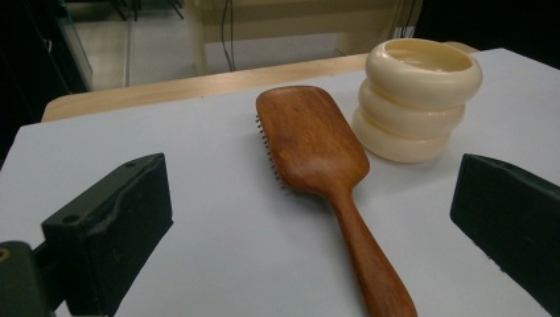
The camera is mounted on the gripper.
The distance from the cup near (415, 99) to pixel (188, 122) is 0.24m.
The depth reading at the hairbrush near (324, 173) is 0.23m.
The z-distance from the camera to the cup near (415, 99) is 0.25m.
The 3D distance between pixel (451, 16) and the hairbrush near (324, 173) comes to 1.26m.
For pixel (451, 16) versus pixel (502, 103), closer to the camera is pixel (502, 103).
